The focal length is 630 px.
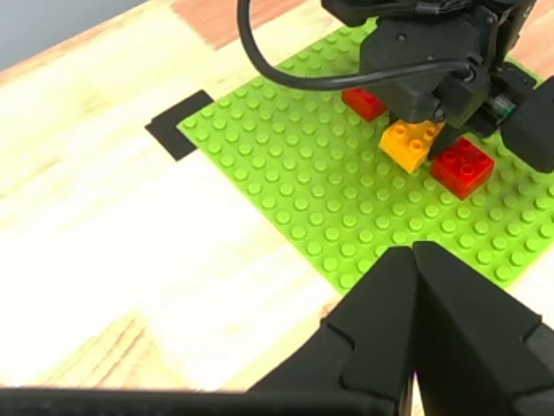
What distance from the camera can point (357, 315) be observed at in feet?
0.248

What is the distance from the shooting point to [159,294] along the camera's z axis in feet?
1.359

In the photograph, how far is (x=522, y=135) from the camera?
0.339 meters

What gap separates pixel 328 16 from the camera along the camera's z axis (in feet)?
1.811

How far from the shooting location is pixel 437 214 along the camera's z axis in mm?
428

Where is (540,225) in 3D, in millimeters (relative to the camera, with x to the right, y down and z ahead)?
(181, 13, 420)

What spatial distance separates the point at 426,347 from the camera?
89mm

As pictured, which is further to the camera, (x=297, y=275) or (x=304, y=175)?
(x=304, y=175)

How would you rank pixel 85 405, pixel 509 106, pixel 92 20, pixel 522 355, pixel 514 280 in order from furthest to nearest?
pixel 92 20
pixel 514 280
pixel 509 106
pixel 522 355
pixel 85 405

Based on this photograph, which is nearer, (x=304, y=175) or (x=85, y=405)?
(x=85, y=405)

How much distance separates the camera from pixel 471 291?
0.268ft

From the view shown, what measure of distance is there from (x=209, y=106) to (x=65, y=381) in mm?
220

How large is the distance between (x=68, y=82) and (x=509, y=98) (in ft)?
1.141

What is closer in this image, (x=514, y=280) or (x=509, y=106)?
(x=509, y=106)

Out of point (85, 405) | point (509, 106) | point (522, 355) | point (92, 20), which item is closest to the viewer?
point (85, 405)

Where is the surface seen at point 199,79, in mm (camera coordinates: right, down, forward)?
(-62, -105, 517)

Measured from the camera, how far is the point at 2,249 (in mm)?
439

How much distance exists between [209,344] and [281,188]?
4.62 inches

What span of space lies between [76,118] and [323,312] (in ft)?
0.812

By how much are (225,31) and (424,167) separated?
21.8cm

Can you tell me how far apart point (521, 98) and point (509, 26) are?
42mm

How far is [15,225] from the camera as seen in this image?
44.9cm

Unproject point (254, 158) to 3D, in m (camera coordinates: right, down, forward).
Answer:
(-0.015, -0.037, 0.463)
